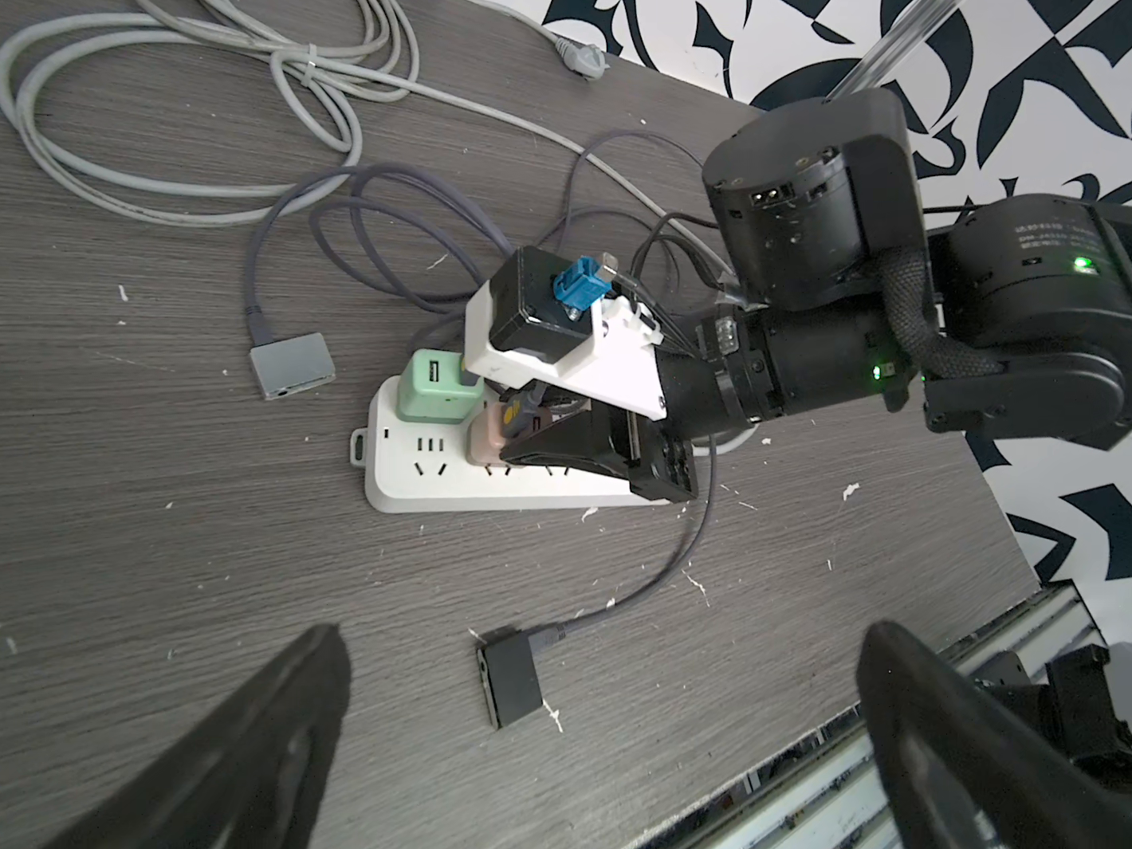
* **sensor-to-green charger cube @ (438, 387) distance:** 12 inches
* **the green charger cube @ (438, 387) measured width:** 2 inches
